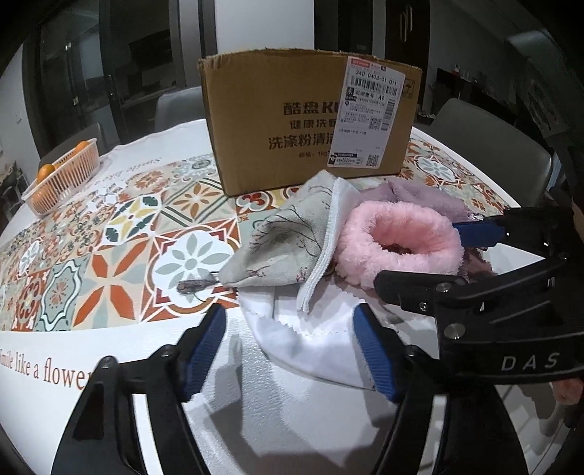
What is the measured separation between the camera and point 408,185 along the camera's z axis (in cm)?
18.7

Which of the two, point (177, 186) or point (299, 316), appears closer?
point (299, 316)

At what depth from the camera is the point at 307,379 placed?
0.365ft

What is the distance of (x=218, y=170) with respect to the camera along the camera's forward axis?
0.678 ft

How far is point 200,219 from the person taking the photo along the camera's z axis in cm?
20.9

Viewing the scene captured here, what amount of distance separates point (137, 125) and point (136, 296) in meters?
3.49

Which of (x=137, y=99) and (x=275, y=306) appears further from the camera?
(x=137, y=99)

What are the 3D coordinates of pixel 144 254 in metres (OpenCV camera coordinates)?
(-0.135, 0.006, 0.178)

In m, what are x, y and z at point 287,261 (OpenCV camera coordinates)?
(-0.001, 0.007, 0.123)

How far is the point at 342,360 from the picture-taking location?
11.8 cm

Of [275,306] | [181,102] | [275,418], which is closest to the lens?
[275,418]

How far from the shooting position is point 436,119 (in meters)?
0.44

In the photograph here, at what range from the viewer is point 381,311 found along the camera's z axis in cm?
13.8

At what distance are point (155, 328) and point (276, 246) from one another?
0.10 m

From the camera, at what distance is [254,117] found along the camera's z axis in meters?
0.17

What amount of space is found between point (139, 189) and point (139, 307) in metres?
0.21
